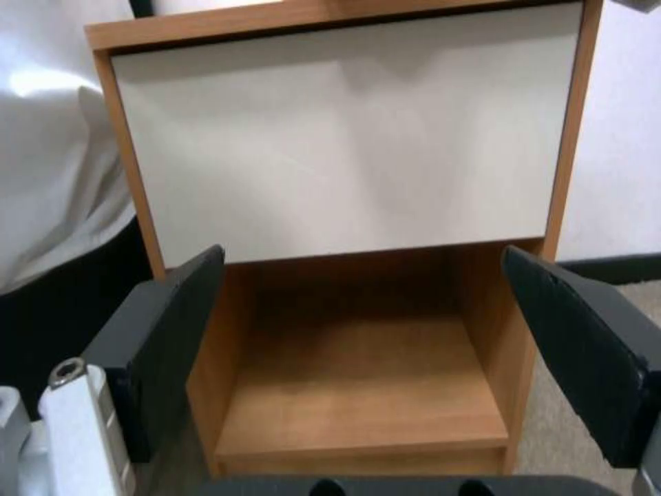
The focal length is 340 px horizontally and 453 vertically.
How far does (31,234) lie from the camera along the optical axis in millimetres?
261

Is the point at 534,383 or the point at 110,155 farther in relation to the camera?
the point at 534,383

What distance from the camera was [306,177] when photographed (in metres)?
0.280

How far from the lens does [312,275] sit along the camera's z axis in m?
0.649

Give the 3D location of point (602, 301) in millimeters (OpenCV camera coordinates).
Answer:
(69, 11, 84)

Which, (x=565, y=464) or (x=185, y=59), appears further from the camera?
(x=565, y=464)

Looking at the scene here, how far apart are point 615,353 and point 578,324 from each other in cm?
1.2

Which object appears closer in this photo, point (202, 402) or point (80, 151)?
point (80, 151)

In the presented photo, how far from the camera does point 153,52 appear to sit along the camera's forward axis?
24.5cm

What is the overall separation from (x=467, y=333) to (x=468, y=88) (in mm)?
349

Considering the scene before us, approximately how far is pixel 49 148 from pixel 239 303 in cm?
30.6

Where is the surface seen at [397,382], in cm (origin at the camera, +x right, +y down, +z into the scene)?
(9.4, 14.5, 47.4)

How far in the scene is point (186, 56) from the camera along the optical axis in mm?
246

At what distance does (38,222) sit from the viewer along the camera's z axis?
268 mm

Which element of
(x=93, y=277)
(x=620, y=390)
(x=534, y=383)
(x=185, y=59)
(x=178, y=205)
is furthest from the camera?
(x=534, y=383)

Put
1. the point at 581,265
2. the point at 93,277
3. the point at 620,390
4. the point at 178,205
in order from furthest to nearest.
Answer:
the point at 581,265 → the point at 93,277 → the point at 178,205 → the point at 620,390

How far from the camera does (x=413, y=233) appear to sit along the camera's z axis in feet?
0.973

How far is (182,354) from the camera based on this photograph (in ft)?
0.303

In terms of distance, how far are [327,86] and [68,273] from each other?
0.268 meters

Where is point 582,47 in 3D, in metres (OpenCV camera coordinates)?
(0.182, -0.108, 0.242)

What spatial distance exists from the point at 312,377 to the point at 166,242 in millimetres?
269

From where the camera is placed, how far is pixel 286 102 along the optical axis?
0.847 feet

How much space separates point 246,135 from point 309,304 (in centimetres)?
37.7
